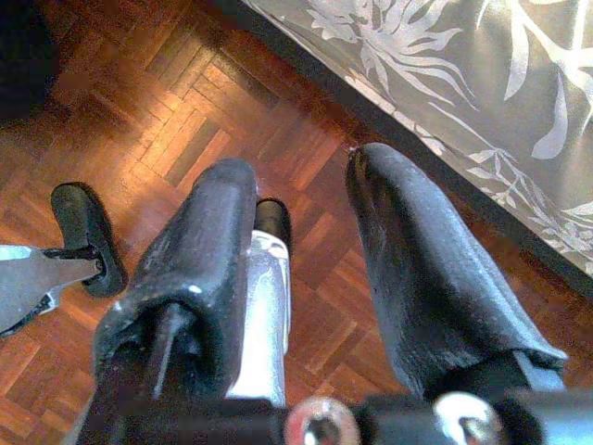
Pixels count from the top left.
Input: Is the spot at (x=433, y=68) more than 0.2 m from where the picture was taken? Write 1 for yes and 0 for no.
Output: 1
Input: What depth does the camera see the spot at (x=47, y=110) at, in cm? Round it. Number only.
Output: 62
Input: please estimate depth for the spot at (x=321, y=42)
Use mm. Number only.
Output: 405
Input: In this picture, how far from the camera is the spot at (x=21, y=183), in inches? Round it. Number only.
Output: 25
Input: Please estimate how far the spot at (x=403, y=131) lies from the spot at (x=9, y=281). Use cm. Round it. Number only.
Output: 46
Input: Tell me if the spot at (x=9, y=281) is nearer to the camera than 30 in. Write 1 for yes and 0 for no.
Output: 1
